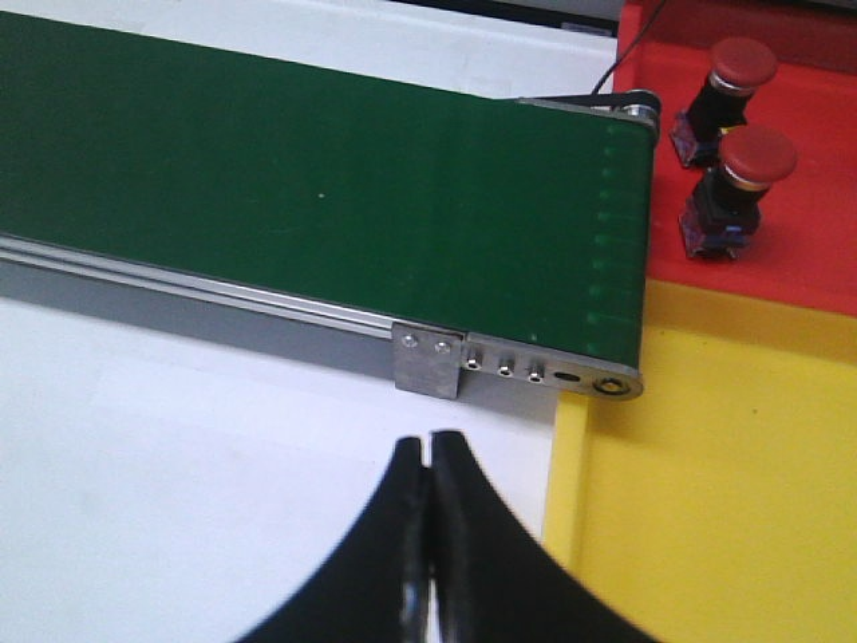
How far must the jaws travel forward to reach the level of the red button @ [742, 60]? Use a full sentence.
Projected onto the approach axis, the distance from the fingertips to the red button @ [742, 60] comes to 309 mm.
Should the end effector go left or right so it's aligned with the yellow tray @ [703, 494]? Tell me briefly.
The yellow tray @ [703, 494] lies to the gripper's right.
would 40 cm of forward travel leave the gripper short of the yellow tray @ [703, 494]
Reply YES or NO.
NO
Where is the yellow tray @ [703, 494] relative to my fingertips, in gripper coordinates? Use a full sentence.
The gripper should go 133 mm to the right, 130 mm down and 176 mm forward.
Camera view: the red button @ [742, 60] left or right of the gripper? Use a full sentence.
To reach the red button @ [742, 60], the hand has to go right.
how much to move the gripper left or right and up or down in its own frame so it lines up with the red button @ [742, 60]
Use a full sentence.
The gripper should go 177 mm to the right and 69 mm up.
